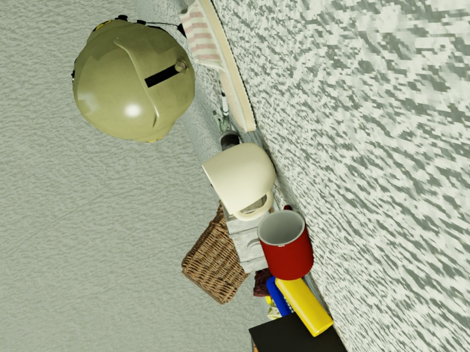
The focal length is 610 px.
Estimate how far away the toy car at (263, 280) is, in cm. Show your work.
Edge pixels: (264, 268), (261, 297)
True span parallel to the image plane ≈ 6.4 cm
Apparent span = √((264 − 261)² + (297 − 268)²) = 29 px
Distance from the camera = focal length × true span ÷ apparent span = 610 × 6.4 ÷ 29 = 134.6 cm
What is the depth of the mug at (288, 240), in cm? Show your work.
Edge pixels: (276, 211), (296, 279)
True span parallel to the image plane ≈ 10.9 cm
Apparent span = √((296 − 276)² + (279 − 211)²) = 71 px
Distance from the camera = focal length × true span ÷ apparent span = 610 × 10.9 ÷ 71 = 93.6 cm
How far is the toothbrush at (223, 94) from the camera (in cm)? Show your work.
Edge pixels: (221, 71), (226, 116)
True span parallel to the image plane ≈ 8.4 cm
Apparent span = √((226 − 221)² + (116 − 71)²) = 45 px
Distance from the camera = focal length × true span ÷ apparent span = 610 × 8.4 ÷ 45 = 113.9 cm
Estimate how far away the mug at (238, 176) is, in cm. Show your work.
Edge pixels: (225, 149), (262, 215)
True span parallel to the image plane ≈ 12.1 cm
Apparent span = √((262 − 225)² + (215 − 149)²) = 76 px
Distance from the camera = focal length × true span ÷ apparent span = 610 × 12.1 ÷ 76 = 97.1 cm
